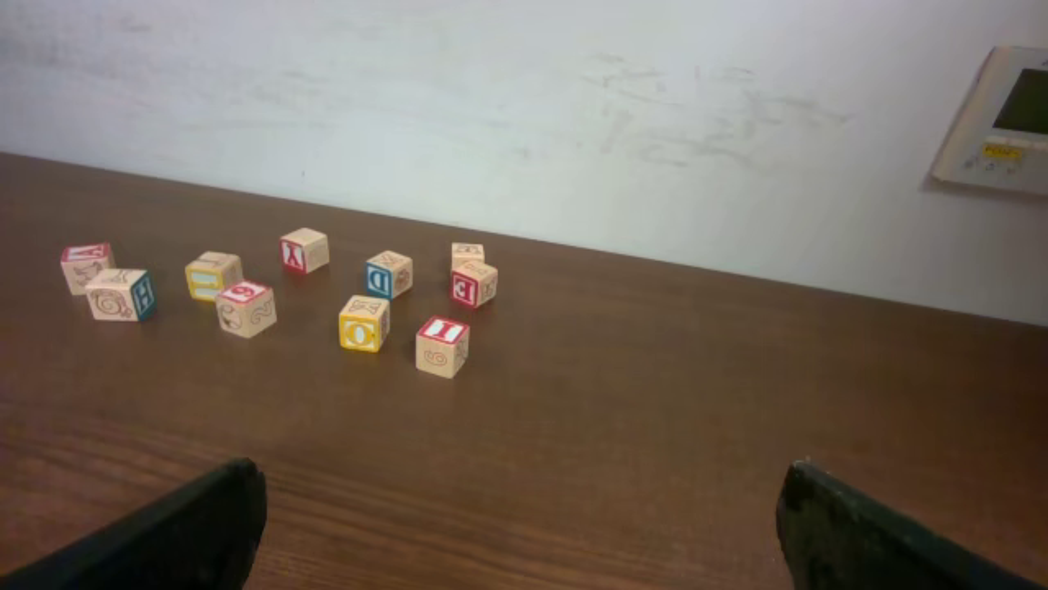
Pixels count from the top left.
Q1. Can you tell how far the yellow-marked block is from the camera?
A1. Roughly 39.5 cm.

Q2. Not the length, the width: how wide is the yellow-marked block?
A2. I'd put it at 3.6 cm.

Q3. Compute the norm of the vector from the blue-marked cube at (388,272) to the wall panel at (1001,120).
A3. About 58.2 cm, straight-line.

